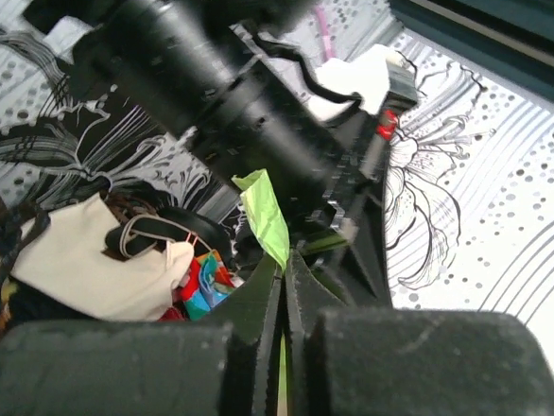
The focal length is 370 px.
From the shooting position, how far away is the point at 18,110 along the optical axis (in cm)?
56.9

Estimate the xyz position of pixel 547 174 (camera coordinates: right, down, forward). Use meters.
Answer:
(0.508, -0.063, 0.674)

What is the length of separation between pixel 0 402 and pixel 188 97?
4.97 inches

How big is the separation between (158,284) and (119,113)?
0.315m

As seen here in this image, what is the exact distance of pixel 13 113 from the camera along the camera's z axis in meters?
0.569

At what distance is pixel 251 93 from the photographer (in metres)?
0.143

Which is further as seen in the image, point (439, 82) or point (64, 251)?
point (439, 82)

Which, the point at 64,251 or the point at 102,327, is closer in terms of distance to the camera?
the point at 102,327

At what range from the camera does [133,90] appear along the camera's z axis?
146 mm

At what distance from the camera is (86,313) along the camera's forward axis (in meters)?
0.585

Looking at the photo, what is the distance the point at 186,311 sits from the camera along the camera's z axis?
723mm

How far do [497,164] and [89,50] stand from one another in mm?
773

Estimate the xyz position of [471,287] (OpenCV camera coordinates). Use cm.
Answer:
(36.3, 14.9, 67.5)

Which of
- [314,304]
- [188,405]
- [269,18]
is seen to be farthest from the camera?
[269,18]

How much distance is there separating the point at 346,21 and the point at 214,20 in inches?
30.63

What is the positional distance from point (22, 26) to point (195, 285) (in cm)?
49.3

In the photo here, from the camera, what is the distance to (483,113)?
2.502ft

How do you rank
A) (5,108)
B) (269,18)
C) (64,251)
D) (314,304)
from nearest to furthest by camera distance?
(314,304) → (269,18) → (5,108) → (64,251)

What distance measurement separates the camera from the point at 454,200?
736 millimetres

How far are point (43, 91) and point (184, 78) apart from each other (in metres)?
0.561

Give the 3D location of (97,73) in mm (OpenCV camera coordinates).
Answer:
(-71, -53, 145)

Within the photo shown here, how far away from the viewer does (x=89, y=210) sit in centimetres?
70.3

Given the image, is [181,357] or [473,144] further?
[473,144]
